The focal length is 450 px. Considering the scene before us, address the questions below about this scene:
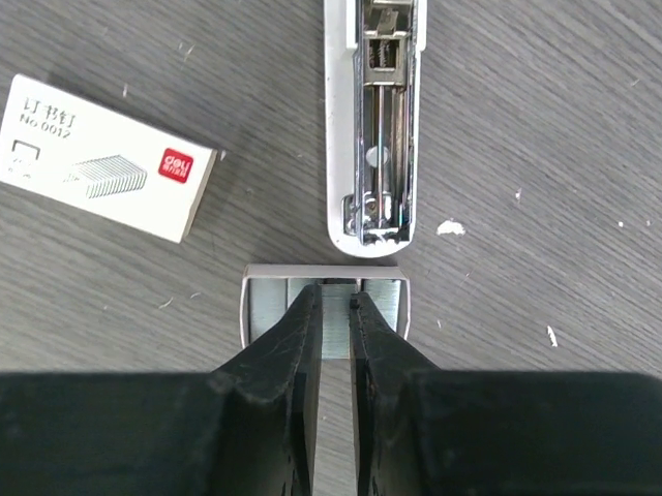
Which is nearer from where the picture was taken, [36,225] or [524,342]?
[36,225]

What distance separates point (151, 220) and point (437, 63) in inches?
4.08

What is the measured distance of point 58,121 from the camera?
0.412 feet

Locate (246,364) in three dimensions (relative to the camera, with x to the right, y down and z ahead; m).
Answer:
(-0.016, 0.022, 0.084)

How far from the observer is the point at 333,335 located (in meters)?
0.158

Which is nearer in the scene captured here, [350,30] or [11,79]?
[350,30]

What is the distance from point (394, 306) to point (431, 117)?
6.7 centimetres

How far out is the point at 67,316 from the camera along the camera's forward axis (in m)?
0.156

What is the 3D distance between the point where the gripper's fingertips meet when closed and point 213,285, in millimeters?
44

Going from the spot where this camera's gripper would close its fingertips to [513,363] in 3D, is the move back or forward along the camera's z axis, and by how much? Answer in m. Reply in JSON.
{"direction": "forward", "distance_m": 0.028}

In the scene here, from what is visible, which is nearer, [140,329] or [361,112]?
[361,112]

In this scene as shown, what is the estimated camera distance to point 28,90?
4.83 inches

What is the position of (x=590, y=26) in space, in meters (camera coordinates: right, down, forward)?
(0.088, -0.075, 0.147)

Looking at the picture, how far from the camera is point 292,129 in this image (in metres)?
0.147

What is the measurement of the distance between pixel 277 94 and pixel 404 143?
47 mm

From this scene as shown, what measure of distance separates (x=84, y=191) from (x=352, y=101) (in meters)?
0.082

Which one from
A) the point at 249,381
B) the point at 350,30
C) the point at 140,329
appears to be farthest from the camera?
the point at 140,329

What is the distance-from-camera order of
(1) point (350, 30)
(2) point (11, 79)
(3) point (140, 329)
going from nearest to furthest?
(1) point (350, 30), (2) point (11, 79), (3) point (140, 329)

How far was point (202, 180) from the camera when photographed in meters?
0.134

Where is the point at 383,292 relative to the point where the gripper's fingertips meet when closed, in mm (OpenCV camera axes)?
(17, -2, 8)

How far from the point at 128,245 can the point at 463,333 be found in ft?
0.414

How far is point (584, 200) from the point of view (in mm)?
163

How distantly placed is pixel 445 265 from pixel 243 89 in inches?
3.65

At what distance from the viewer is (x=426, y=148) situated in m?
0.153

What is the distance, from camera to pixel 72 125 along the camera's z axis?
0.414 ft

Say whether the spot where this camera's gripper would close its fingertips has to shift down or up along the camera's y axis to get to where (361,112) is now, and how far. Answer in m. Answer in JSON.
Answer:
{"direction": "up", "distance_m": 0.055}

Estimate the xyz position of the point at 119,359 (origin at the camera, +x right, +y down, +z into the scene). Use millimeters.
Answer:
(-76, 40, 162)
